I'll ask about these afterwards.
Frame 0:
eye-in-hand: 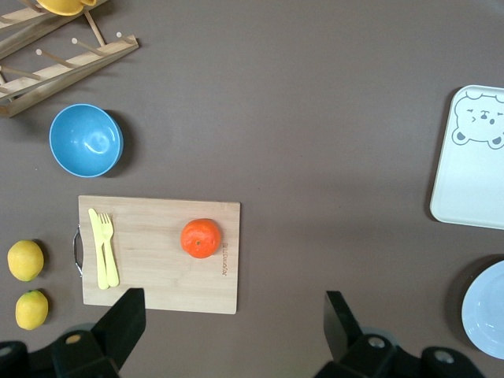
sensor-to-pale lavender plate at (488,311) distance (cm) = 62.9
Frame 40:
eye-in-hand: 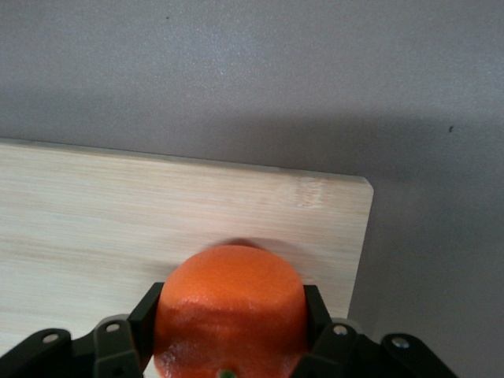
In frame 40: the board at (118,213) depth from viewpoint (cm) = 16.9
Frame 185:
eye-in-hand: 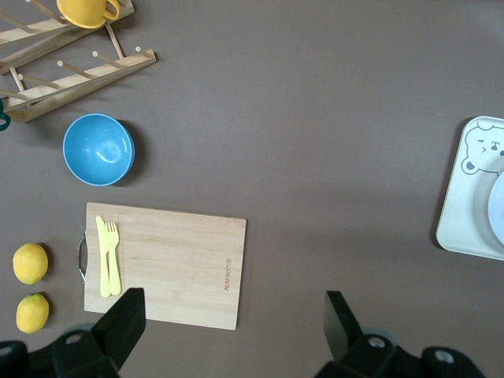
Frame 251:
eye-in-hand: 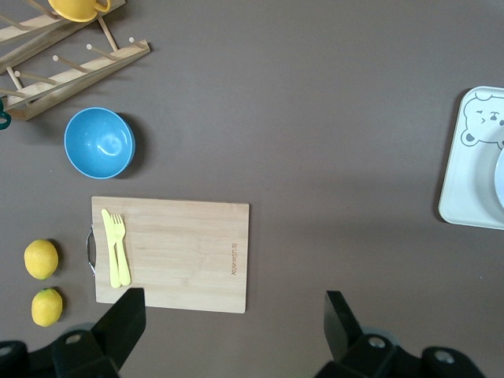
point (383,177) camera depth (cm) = 61.1
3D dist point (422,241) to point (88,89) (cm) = 75.1
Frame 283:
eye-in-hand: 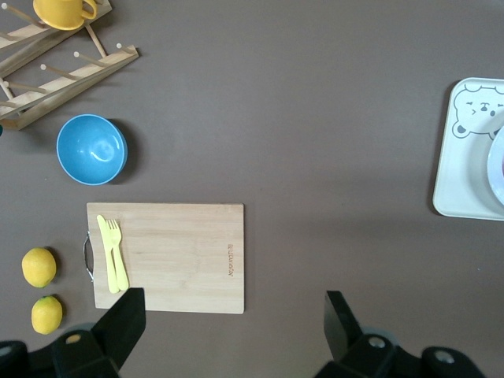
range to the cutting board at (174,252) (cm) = 64.3
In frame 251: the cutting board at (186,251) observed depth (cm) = 64.2
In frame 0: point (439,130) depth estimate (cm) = 59.1
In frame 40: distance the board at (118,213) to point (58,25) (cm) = 10.1
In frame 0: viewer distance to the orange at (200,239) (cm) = 56.7
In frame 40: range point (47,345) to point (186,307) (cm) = 4.6
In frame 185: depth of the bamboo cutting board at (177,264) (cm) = 63.1
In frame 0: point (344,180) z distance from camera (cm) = 61.1
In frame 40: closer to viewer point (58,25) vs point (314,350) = point (314,350)
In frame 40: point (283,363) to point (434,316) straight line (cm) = 11.7
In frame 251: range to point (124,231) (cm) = 63.9
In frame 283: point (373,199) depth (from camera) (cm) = 61.9
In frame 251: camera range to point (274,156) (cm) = 61.5
